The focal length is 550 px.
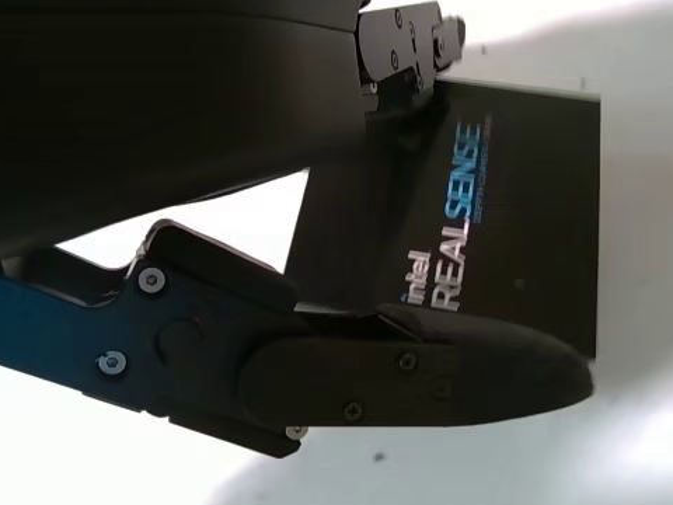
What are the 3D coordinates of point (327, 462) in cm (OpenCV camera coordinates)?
(-0.4, 9.2, 24.0)

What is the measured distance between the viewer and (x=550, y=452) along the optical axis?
243 millimetres

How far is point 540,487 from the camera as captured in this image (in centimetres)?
23.9

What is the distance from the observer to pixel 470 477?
240 mm

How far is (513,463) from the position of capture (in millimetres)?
241

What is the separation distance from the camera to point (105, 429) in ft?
0.789

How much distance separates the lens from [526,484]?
23.9cm

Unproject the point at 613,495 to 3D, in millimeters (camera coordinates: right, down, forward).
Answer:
(118, 104, 239)

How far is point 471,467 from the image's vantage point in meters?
0.240

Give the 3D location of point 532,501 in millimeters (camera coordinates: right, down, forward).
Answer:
(83, 106, 238)

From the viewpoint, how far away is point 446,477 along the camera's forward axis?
239mm

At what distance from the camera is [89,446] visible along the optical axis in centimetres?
23.9
